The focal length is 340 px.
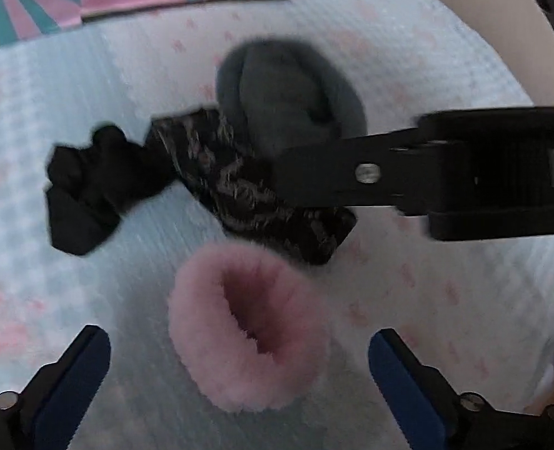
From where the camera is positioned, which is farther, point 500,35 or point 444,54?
point 500,35

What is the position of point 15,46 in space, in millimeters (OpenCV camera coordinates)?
(-216, -158, 198)

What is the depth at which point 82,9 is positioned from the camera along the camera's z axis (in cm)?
20.7

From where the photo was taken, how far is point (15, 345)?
11.7cm

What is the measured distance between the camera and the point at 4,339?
0.117 m

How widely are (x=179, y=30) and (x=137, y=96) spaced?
0.092 metres

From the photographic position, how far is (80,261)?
0.484ft

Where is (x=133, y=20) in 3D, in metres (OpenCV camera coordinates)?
(-0.120, -0.183, 0.244)

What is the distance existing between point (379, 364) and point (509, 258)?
0.216 metres

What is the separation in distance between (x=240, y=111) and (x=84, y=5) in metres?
0.176

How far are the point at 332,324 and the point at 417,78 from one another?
0.914 feet

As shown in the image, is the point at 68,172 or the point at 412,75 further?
the point at 412,75

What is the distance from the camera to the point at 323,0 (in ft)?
1.128

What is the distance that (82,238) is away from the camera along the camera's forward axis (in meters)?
0.152

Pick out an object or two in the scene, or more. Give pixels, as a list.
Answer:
- pink fluffy scrunchie (246, 328)

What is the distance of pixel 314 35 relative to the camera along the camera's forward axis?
297 millimetres

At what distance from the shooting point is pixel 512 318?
0.216 m

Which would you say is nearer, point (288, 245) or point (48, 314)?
point (48, 314)
